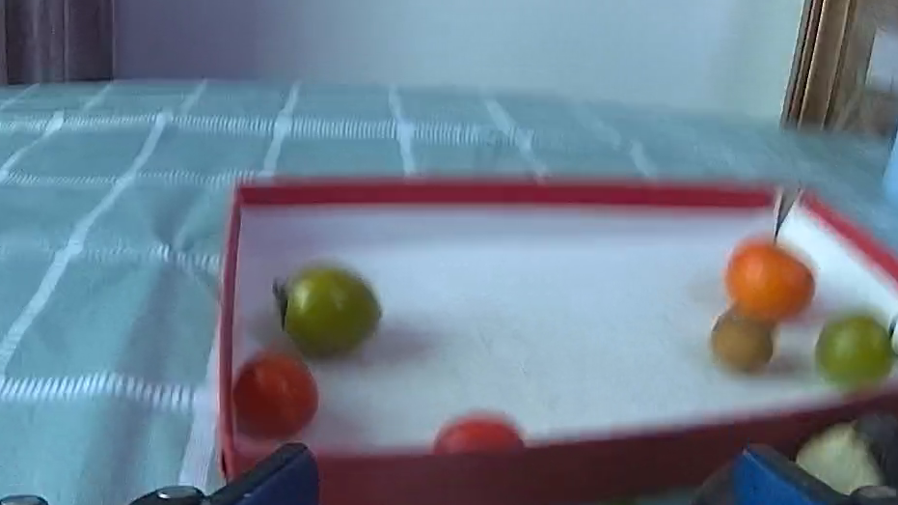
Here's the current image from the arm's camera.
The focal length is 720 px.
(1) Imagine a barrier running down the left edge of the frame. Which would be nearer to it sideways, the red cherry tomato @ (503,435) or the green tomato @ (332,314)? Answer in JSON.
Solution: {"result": "the green tomato"}
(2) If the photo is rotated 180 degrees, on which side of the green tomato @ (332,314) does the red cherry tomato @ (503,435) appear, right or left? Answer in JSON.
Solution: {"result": "left"}
